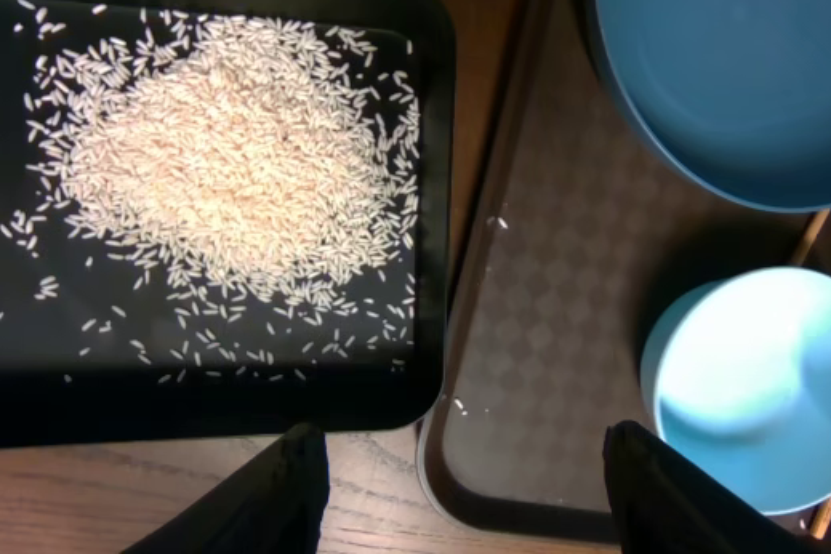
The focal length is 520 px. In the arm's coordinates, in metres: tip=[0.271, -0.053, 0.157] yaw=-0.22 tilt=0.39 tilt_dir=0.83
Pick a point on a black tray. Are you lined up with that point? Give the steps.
Black tray: pixel (15, 407)
Spot straight below the gripper: (391, 295)
Error right in the image ≈ -0.164 m
Error up in the image ≈ -0.045 m
Image right, in the arm's axes = (cos(yaw), sin(yaw)) = (cos(-0.22), sin(-0.22)) = (0.976, -0.218)
Image up, in the arm's axes = (-sin(yaw), cos(yaw)) = (0.218, 0.976)
Move = error right × image right + error up × image up = -0.164 × (0.976, -0.218) + (-0.045) × (0.218, 0.976) = (-0.170, -0.008) m
New position = tip + move = (0.271, -0.053) + (-0.170, -0.008) = (0.101, -0.061) m
Length of the move = √((-0.170)² + (-0.008)²) = 0.170 m
Lined up (within 0.02 m)? 0.170 ≥ 0.02, so no
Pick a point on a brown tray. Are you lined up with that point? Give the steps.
Brown tray: pixel (602, 234)
Spot straight below the gripper: (391, 295)
Error right in the image ≈ 0.109 m
Error up in the image ≈ 0.031 m
Image right, in the arm's axes = (cos(yaw), sin(yaw)) = (cos(-0.22), sin(-0.22)) = (0.976, -0.218)
Image up, in the arm's axes = (-sin(yaw), cos(yaw)) = (0.218, 0.976)
Move = error right × image right + error up × image up = 0.109 × (0.976, -0.218) + 0.031 × (0.218, 0.976) = (0.113, 0.006) m
New position = tip + move = (0.271, -0.053) + (0.113, 0.006) = (0.384, -0.047) m
Length of the move = √(0.113² + 0.006²) = 0.113 m
Lined up (within 0.02 m)? 0.113 ≥ 0.02, so no
